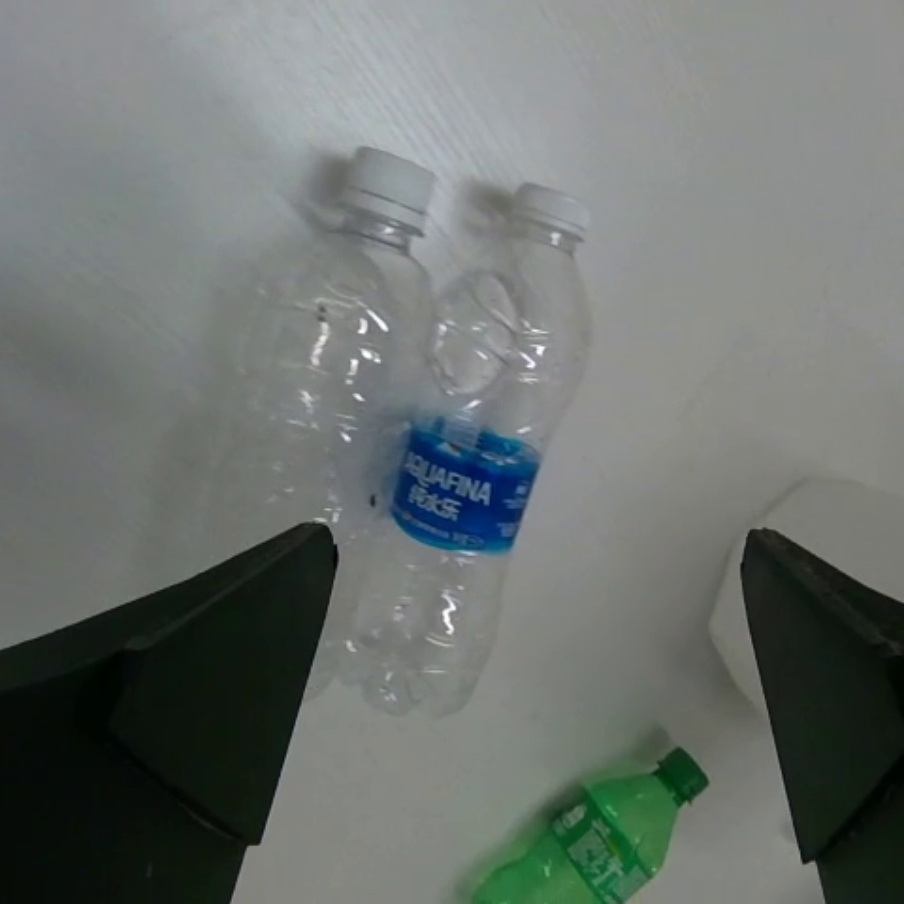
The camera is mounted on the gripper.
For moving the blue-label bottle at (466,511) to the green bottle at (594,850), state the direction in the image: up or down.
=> Down.
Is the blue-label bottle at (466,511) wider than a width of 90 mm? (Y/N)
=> N.
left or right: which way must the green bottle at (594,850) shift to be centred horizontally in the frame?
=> Left.
